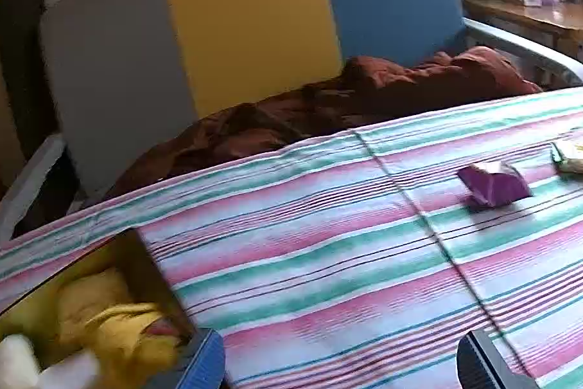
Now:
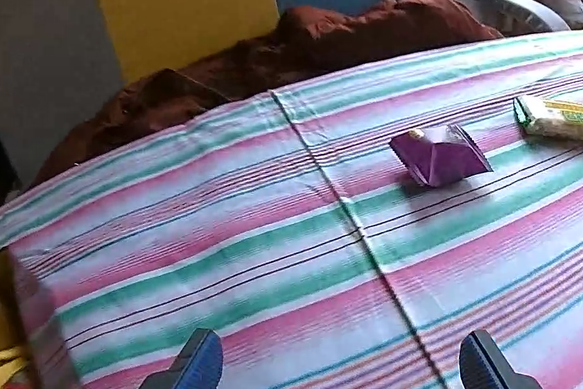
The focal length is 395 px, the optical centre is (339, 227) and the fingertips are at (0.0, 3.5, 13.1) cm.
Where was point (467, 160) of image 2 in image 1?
[516, 188]
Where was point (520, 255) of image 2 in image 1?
[556, 256]
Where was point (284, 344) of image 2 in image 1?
[384, 309]
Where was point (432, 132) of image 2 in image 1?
[489, 166]
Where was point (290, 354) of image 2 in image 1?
[389, 316]
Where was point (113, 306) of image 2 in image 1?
[232, 283]
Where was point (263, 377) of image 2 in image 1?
[368, 331]
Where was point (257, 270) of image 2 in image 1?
[358, 259]
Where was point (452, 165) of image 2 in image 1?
[505, 190]
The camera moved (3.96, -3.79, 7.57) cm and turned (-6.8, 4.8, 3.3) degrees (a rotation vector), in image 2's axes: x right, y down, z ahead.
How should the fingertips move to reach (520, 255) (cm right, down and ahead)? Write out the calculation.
Same point in image 1: (556, 256)
Lens distortion: significant, but it mostly cancels in the depth
With the camera's turn undone = (556, 256) rotated by (6.8, -4.8, -3.3) degrees = (515, 198)
Parallax in y = 198 - 255 = -57 px
Pixels from centre = 198 - 227 = -29 px
Depth = (focal length × move down - pixels from centre × move ahead) / parallax = (395 × (-3.79) - (-29) × 7.57) / (-57) = (-1497.05 - (-219.53)) / (-57) = -1277.52 / (-57) = 22.4 cm
Right of the camera ≈ 11.2 cm
Down from the camera ≈ 1.7 cm
Offset = (right, down, depth) - fingertips = (11.2, 1.7, 22.4) - (0.0, 3.5, 13.1) = (11.2, -1.8, 9.3) cm
Between the fingers? no
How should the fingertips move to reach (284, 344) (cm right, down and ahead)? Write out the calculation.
Same point in image 1: (384, 309)
Lens distortion: small
With the camera's turn undone = (384, 309) rotated by (6.8, -4.8, -3.3) degrees = (353, 259)
Parallax in y = 259 - 344 = -85 px
Pixels from centre = 259 - 227 = 32 px
Depth = (focal length × move down - pixels from centre × move ahead) / parallax = (395 × (-3.79) - 32 × 7.57) / (-85) = (-1497.05 - 242.24) / (-85) = -1739.29 / (-85) = 20.5 cm
Right of the camera ≈ -3.0 cm
Down from the camera ≈ 6.3 cm
Offset = (right, down, depth) - fingertips = (-3.0, 6.3, 20.5) - (0.0, 3.5, 13.1) = (-3.0, 2.8, 7.4) cm
Between the fingers? no
